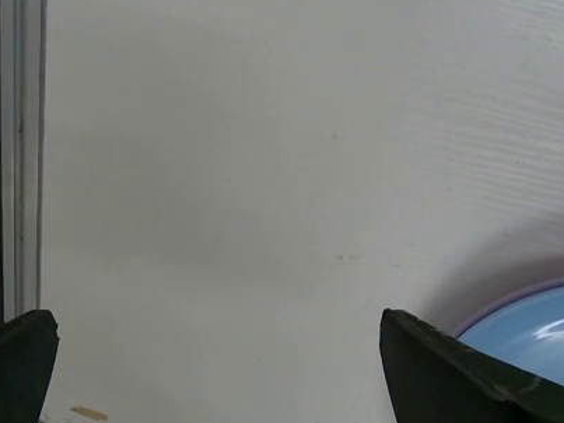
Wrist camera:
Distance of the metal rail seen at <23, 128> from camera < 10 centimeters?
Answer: no
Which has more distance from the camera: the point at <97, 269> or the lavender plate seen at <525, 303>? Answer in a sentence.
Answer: Seen from the camera, of the lavender plate seen at <525, 303> and the point at <97, 269> the further one is the point at <97, 269>.
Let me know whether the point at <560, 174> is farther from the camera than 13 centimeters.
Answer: yes
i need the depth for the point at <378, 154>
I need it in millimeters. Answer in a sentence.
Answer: The point at <378, 154> has a depth from the camera of 306 millimeters.
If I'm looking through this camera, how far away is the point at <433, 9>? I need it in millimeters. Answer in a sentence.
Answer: Along the camera's viewing axis, the point at <433, 9> is 281 millimeters out.
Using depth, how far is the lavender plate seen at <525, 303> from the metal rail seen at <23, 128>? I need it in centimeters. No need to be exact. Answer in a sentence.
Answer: The metal rail seen at <23, 128> lies at a distance from the lavender plate seen at <525, 303> of about 33 centimeters.
